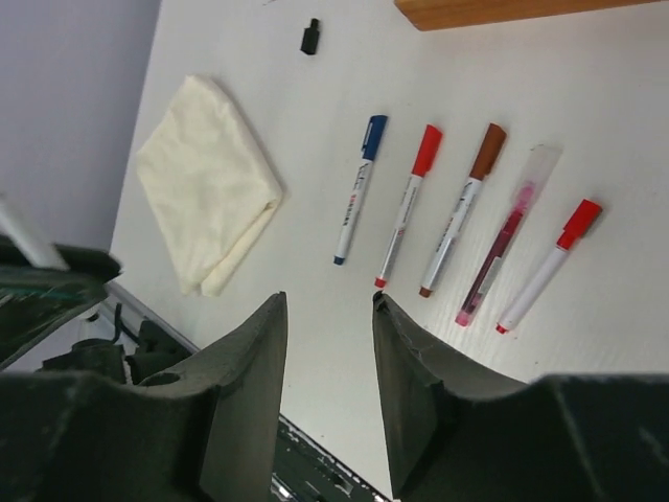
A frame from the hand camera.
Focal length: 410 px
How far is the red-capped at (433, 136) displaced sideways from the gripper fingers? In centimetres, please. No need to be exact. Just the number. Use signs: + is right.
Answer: +8
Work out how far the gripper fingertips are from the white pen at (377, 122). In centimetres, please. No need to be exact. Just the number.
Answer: 25
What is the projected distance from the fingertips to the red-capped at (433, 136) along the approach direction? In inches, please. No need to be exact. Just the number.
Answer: 8
